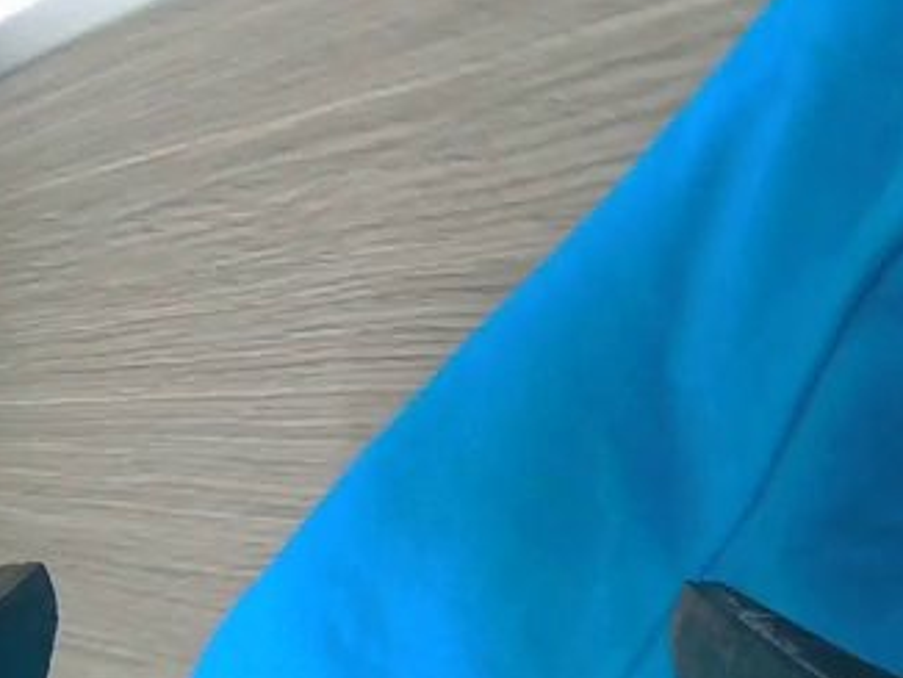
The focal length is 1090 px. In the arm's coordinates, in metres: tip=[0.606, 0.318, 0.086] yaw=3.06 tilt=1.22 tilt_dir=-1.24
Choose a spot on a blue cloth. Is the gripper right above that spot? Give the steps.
Blue cloth: at (890, 358)
Spot straight below the gripper: (568, 614)
Gap right in the image ≈ 0.053 m
Gap up in the image ≈ 0.035 m
Image right, in the arm's axes = (cos(yaw), sin(yaw)) = (cos(3.06), sin(3.06)) = (-0.997, 0.082)
Image up, in the arm's axes = (-sin(yaw), cos(yaw)) = (-0.082, -0.997)
Move = gap right · image right + gap up · image up = 0.053 · (-0.997, 0.082) + 0.035 · (-0.082, -0.997) = (-0.056, -0.031) m
New position = tip + move = (0.606, 0.318) + (-0.056, -0.031) = (0.550, 0.287) m
Length of the move = √((-0.056)² + (-0.031)²) = 0.064 m
Lined up (within 0.02 m)? 0.064 ≥ 0.02, so no
